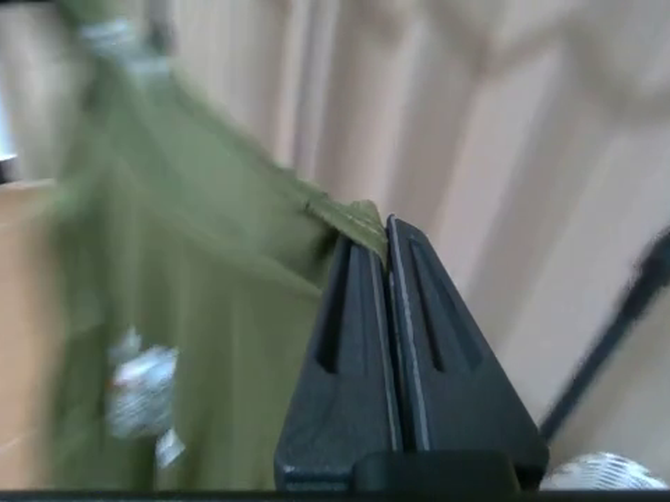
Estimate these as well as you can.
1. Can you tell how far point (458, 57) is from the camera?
66.9 cm
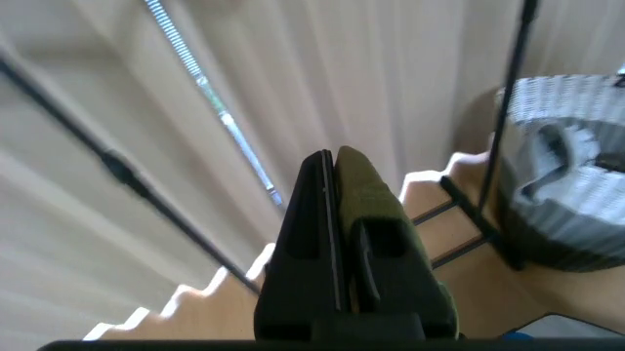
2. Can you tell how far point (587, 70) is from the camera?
115.5 cm
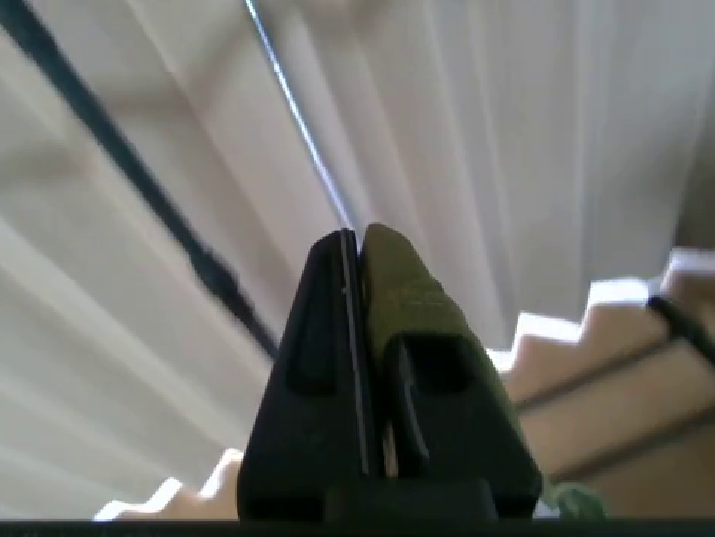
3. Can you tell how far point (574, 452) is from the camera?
104.8 cm
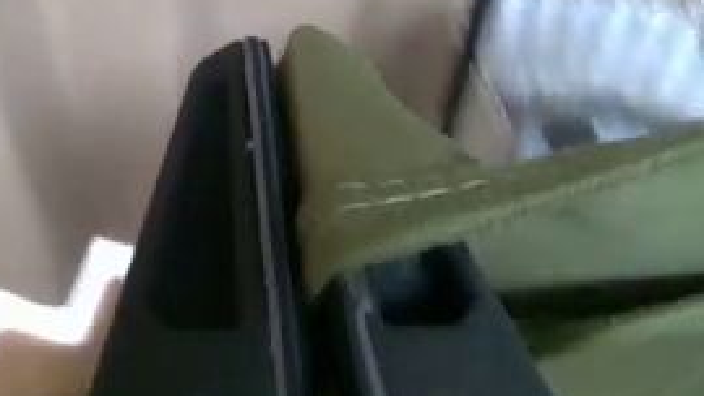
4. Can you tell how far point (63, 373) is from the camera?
109.4 cm
